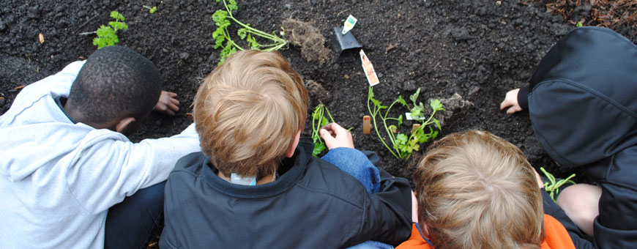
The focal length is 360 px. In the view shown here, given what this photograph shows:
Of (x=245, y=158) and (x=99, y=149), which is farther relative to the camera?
(x=99, y=149)

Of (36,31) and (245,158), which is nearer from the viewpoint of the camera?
(245,158)

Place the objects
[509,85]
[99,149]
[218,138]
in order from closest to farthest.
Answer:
[218,138] → [99,149] → [509,85]

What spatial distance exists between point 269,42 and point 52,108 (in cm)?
143

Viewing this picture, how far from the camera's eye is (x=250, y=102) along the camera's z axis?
139 cm

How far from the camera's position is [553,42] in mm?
2570

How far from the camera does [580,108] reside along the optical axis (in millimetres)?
1868

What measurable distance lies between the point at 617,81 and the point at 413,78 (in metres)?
1.12

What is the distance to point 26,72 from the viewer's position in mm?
2609

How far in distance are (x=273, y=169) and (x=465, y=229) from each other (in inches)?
33.1

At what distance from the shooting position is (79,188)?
1.69m

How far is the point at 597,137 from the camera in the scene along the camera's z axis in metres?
1.91

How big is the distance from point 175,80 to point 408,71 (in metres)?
1.71

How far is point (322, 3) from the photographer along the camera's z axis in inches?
107

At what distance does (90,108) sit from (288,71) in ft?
3.44

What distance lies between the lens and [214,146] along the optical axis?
1.44 metres

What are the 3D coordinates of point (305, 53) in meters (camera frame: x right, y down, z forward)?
(-0.09, -0.51, 2.57)

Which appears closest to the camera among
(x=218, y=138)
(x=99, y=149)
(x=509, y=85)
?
(x=218, y=138)

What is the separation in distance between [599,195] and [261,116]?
2.07 m

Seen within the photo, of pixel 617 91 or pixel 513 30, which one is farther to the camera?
pixel 513 30

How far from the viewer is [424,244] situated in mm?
1800

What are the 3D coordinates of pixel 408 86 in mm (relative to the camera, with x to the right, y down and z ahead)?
(630, -263, 2490)

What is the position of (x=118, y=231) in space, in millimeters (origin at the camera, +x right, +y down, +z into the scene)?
(-1103, 593, 1976)
